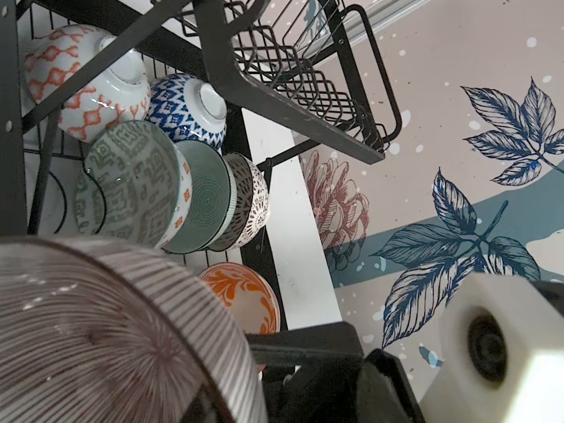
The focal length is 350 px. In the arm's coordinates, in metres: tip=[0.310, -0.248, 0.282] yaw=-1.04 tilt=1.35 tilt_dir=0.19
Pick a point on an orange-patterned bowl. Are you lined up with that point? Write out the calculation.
Orange-patterned bowl: at (239, 287)
Where the gripper would land if it went straight down: (86, 413)
Offset right in the image ≈ 0.195 m
Offset up in the image ≈ 0.148 m
Image right, in the arm's axes = (cos(yaw), sin(yaw)) = (cos(-1.04), sin(-1.04)) = (0.506, -0.862)
Image up, in the arm's axes = (-sin(yaw), cos(yaw)) = (0.862, 0.506)
Move = offset right * image right + offset up * image up = 0.195 * (0.506, -0.862) + 0.148 * (0.862, 0.506) = (0.226, -0.093) m
Goal = tip + move = (0.310, -0.248) + (0.226, -0.093) = (0.536, -0.341) m
Length of the move = sqrt(0.226^2 + (-0.093)^2) = 0.244 m
Lined up (within 0.02 m)? 0.244 >= 0.02, so no
